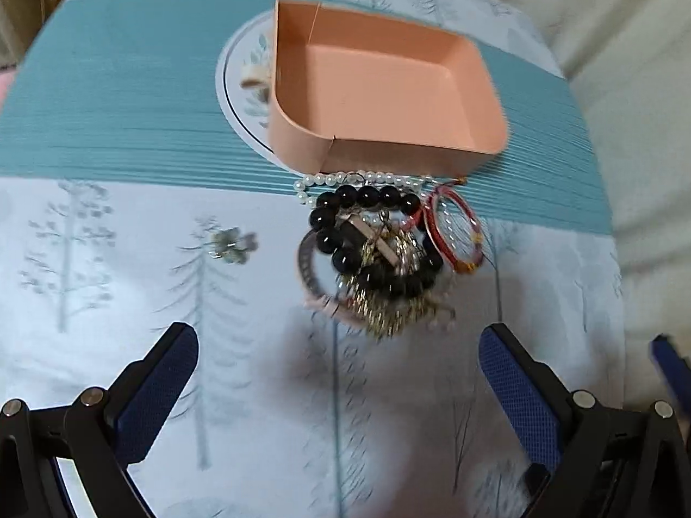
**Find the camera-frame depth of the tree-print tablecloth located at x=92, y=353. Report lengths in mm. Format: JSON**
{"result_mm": 162}

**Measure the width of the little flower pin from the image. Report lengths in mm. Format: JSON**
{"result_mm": 28}

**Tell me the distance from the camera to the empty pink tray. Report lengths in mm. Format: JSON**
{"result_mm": 260}

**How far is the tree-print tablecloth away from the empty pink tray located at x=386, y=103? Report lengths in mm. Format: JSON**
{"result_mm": 286}

